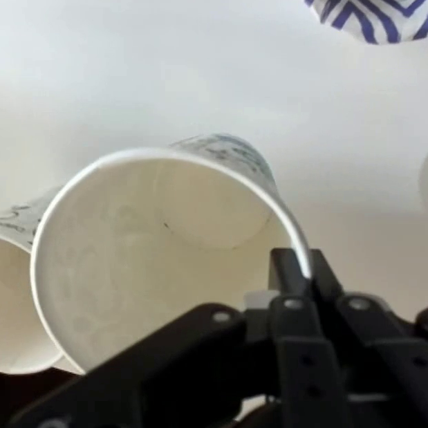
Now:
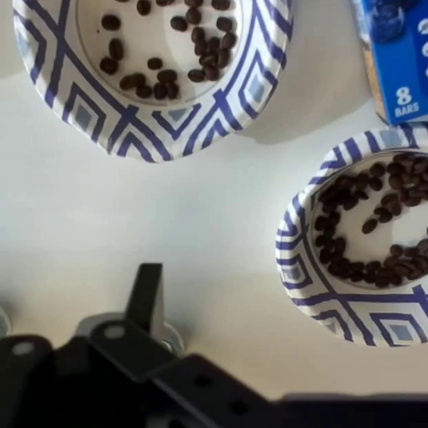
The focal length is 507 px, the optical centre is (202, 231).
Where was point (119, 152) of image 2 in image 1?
[335, 22]
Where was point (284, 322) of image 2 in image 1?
out of view
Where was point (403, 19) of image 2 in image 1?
out of view
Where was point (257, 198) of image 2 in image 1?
out of view
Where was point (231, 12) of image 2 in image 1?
out of view
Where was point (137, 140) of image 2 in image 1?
[359, 10]
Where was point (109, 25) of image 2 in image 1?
out of view
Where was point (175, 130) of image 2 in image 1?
[404, 8]
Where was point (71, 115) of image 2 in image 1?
out of view
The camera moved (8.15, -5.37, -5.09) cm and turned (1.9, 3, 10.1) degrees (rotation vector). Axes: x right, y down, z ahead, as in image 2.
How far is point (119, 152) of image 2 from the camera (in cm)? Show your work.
Same point in image 1: (335, 22)
Lens distortion: small
Without the rotation = (335, 22) rotated by (-1.9, -3, -10.1) degrees = (269, 26)
Shift in x = 269 - 119 = 150 px
Pixels from centre = 269 - 202 = 67 px
Depth = (focal length * move right - pixels from centre * move ahead) / shift = (507 * 8.15 - 67 * (-5.09)) / 150 = (4132.05 - (-341.03)) / 150 = 4473.08 / 150 = 29.8 cm
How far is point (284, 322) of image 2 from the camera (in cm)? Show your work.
Same point in image 1: out of view, so can't triangulate
Depth by eye ~ 38.2 cm
